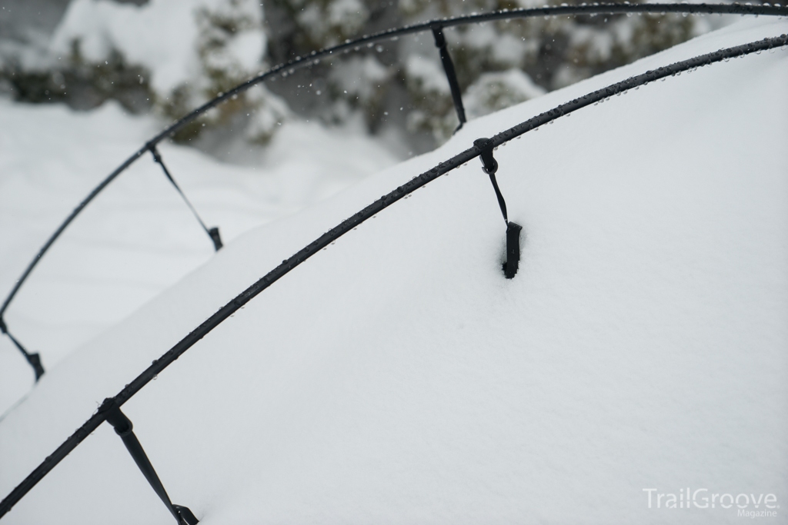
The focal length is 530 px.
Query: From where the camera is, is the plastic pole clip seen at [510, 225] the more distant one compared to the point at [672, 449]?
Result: yes
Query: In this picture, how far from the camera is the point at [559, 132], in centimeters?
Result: 46.0
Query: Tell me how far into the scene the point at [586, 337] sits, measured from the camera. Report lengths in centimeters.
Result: 35.4
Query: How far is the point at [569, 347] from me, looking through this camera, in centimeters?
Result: 35.5
